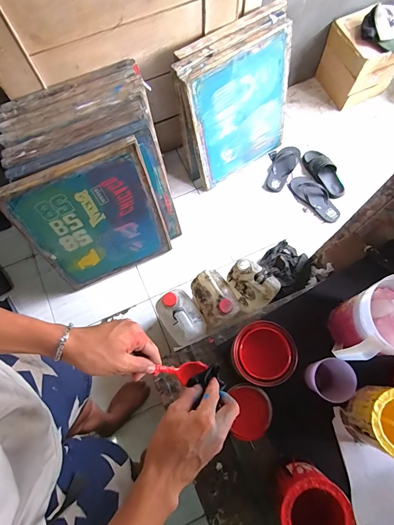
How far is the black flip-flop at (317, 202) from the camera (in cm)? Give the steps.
Endpoints: (292, 179), (339, 218)
Physical size ≈ 28.3 cm
Apparent size = sqrt((339 - 292)^2 + (218 - 179)^2) = 61 px
Focal length ≈ 320 px
Depth = focal length * physical size / apparent size = 320 * 28.3 / 61 = 148.5 cm
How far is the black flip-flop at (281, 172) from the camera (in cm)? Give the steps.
Endpoints: (287, 146), (278, 192)
Physical size ≈ 22.6 cm
Apparent size = sqrt((287 - 278)^2 + (192 - 146)^2) = 47 px
Depth = focal length * physical size / apparent size = 320 * 22.6 / 47 = 153.9 cm
